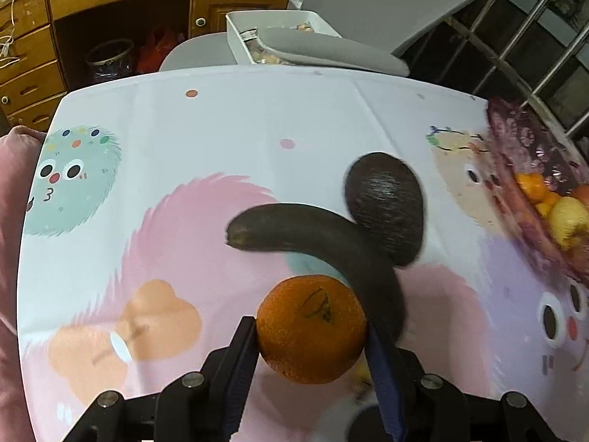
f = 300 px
What's the z-distance of the dark avocado from the camera?
Answer:
18.1 centimetres
For the orange mandarin and the blackened banana, whose distance to the camera is larger?
Answer:
the blackened banana
What distance is the grey chair from the camera at?
Answer:
47.6 centimetres
Quick check: how far is the cartoon-print tablecloth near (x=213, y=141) from the dark avocado near (x=384, y=203)?
Answer:
14.7 centimetres
Estimate the dark avocado's real width, not how big it looks in the image.
Answer:
7.1 centimetres
The purple plate — depth?
Answer:
28.7 centimetres
What's the depth of the cartoon-print tablecloth in this frame?
Answer:
22.6 centimetres
